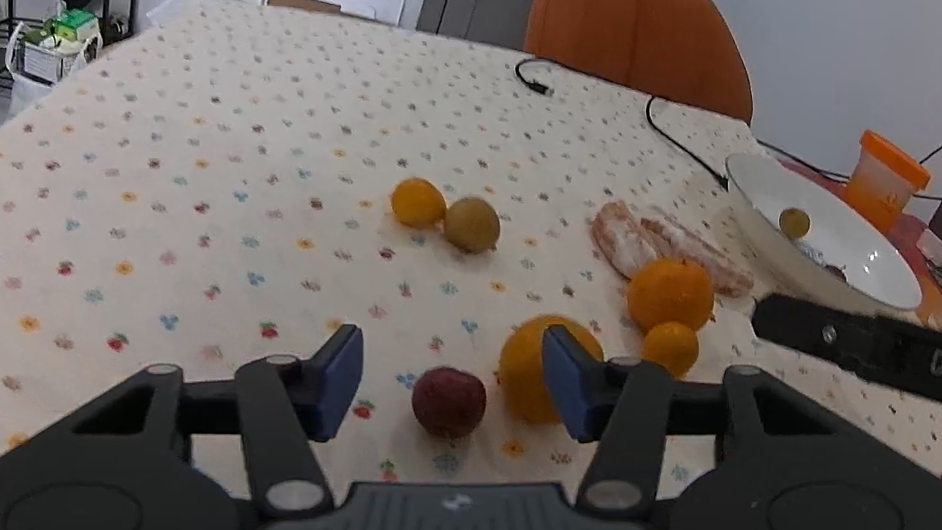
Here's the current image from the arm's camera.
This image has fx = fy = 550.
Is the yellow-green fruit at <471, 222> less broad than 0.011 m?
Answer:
no
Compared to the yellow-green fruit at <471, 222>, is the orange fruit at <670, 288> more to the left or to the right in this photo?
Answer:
right
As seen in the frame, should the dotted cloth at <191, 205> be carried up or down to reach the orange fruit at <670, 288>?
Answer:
down
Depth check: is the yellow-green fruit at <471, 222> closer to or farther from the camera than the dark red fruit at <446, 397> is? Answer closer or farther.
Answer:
farther
